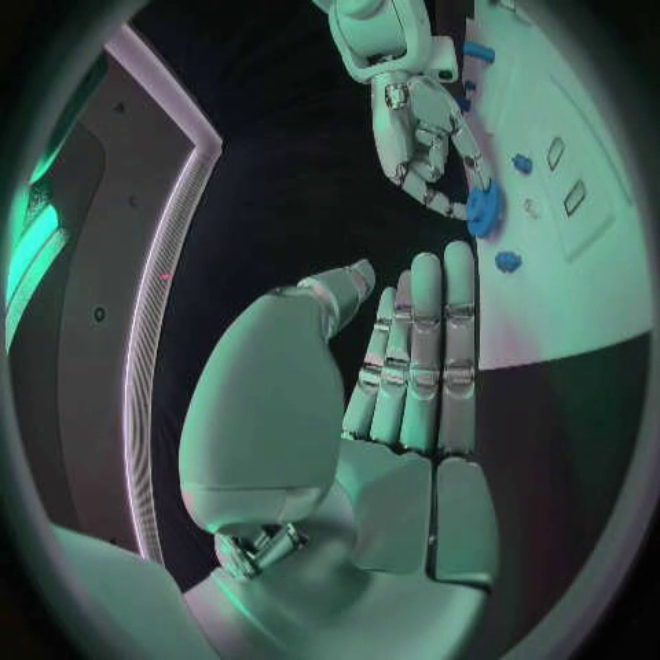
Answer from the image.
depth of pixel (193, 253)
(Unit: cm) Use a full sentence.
The photo places pixel (193, 253) at a depth of 93.2 cm.

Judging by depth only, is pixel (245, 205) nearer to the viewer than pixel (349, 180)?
No.

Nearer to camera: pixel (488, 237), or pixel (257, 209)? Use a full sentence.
Comparing pixel (488, 237) and pixel (257, 209), the smaller distance from the camera belongs to pixel (488, 237).

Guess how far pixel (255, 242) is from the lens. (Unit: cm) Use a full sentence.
The estimated depth of pixel (255, 242) from the camera is 75.2 cm.

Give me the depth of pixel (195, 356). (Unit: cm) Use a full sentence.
The depth at pixel (195, 356) is 80.6 cm.

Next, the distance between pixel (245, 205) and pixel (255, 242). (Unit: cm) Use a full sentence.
The distance separating pixel (245, 205) and pixel (255, 242) is roughly 23.2 cm.

